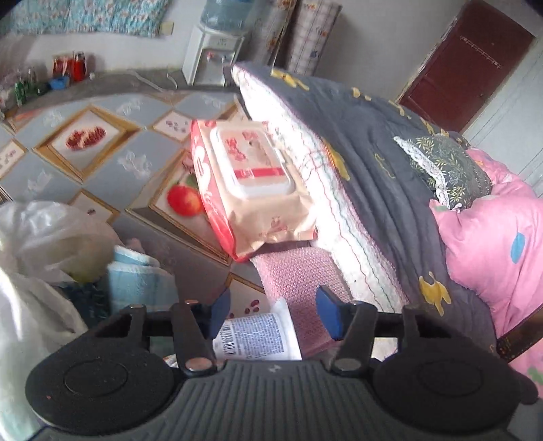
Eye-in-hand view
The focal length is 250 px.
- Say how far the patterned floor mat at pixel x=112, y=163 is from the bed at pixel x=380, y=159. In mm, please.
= 423
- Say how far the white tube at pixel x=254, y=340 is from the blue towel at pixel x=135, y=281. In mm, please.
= 95
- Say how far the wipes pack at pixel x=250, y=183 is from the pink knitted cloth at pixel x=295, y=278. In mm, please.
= 103
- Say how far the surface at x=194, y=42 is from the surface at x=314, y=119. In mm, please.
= 1388
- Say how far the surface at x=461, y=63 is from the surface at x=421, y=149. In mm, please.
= 2404
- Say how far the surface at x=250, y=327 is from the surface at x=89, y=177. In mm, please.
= 255
